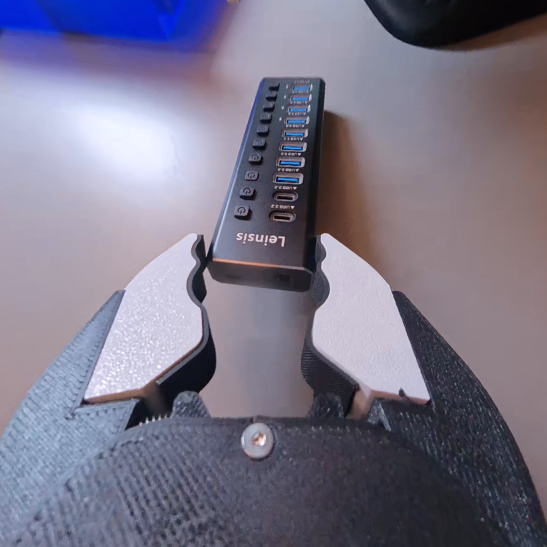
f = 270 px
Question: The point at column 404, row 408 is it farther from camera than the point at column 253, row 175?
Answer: no

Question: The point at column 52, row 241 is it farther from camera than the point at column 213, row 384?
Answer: yes

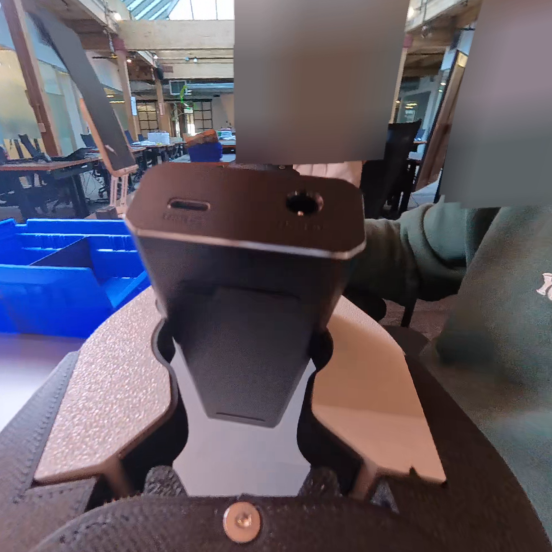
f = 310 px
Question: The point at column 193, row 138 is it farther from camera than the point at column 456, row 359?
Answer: yes

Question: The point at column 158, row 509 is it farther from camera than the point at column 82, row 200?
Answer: no

